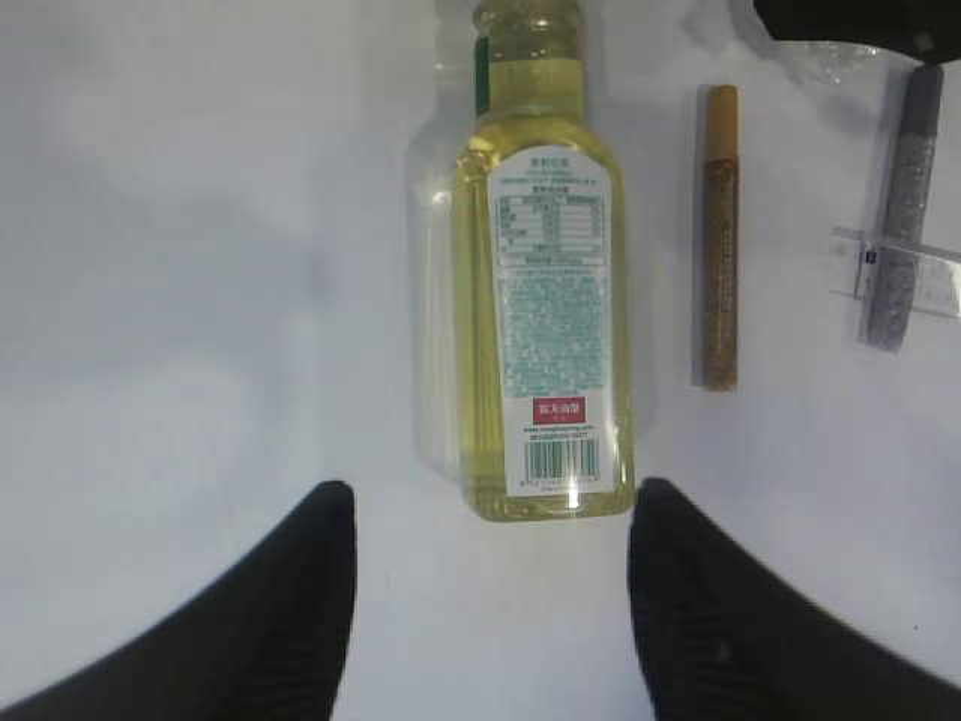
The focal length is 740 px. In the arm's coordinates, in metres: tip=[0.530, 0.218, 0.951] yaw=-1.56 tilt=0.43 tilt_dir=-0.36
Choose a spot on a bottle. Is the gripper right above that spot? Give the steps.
Bottle: pixel (544, 286)
Spot straight below the gripper: (415, 427)
Error right in the picture ≈ 0.038 m
Error up in the picture ≈ 0.053 m
Picture right, in the arm's axes = (cos(yaw), sin(yaw)) = (cos(-1.56), sin(-1.56)) = (0.011, -1.000)
Picture up, in the arm's axes = (-sin(yaw), cos(yaw)) = (1.000, 0.011)
Move = error right × picture right + error up × picture up = 0.038 × (0.011, -1.000) + 0.053 × (1.000, 0.011) = (0.053, -0.037) m
New position = tip + move = (0.530, 0.218) + (0.053, -0.037) = (0.583, 0.181) m
Distance to move = √(0.053² + (-0.037)²) = 0.065 m
Lined up (within 0.02 m)? 0.065 ≥ 0.02, so no
